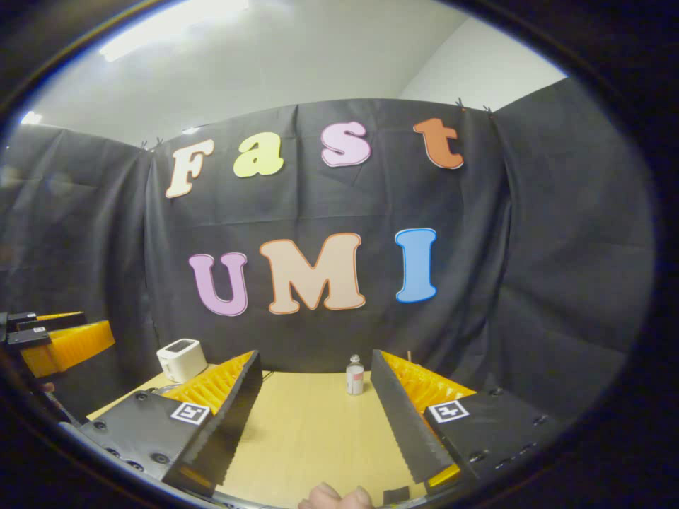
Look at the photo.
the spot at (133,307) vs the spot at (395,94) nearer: spot at (133,307)
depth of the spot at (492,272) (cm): 80
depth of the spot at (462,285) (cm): 80
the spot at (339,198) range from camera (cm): 80
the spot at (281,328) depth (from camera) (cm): 84
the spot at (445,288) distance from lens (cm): 81
